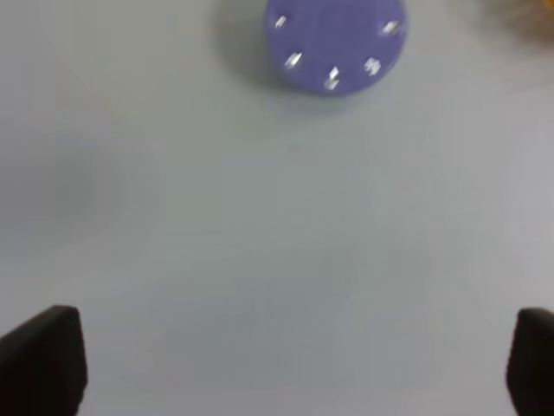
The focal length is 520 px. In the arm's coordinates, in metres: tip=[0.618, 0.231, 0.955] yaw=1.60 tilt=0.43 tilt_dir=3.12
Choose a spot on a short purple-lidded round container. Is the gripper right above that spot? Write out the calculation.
Short purple-lidded round container: at (334, 39)
Spot straight below the gripper: (279, 267)
Error right in the image ≈ 0.033 m
Error up in the image ≈ 0.131 m
Image right, in the arm's axes = (cos(yaw), sin(yaw)) = (cos(1.60), sin(1.60)) = (-0.029, 1.000)
Image up, in the arm's axes = (-sin(yaw), cos(yaw)) = (-1.000, -0.029)
Move = error right × image right + error up × image up = 0.033 × (-0.029, 1.000) + 0.131 × (-1.000, -0.029) = (-0.132, 0.029) m
Target = tip + move = (0.618, 0.231) + (-0.132, 0.029) = (0.486, 0.260) m
Distance to move = √((-0.132)² + 0.029²) = 0.135 m
Lined up (within 0.02 m)? 0.135 ≥ 0.02, so no
